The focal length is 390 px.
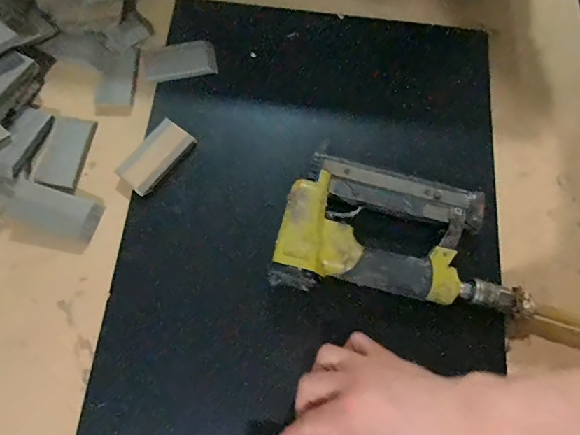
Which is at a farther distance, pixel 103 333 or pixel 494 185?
pixel 494 185

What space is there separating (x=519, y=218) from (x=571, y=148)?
4.32 inches

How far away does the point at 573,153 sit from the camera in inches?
16.76

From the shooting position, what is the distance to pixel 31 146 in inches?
16.18

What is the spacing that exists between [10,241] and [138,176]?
142 millimetres

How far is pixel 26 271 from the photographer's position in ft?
1.267

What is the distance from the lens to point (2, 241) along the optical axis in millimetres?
392

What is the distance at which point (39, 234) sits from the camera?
39.2 cm

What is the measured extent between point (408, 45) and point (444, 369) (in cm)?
34.9

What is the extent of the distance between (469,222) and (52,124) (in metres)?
0.445

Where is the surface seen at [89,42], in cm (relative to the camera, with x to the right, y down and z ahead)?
(-22.7, -19.8, 44.2)

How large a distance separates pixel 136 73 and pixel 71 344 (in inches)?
11.44

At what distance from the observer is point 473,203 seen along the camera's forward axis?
0.383 m

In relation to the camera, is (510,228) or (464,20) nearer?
(510,228)

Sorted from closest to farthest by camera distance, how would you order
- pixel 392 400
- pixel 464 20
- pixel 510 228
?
pixel 392 400 → pixel 510 228 → pixel 464 20

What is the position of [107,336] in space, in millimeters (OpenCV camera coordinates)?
(-171, 112, 366)

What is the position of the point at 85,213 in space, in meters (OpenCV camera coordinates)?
(-0.207, -0.004, 0.397)

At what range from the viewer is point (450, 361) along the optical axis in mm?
367

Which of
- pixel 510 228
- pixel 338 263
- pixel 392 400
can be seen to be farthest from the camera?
pixel 510 228

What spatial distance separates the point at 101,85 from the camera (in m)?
0.437

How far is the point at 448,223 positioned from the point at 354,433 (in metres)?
0.208

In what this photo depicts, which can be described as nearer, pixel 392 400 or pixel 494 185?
pixel 392 400

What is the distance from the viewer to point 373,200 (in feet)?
1.263
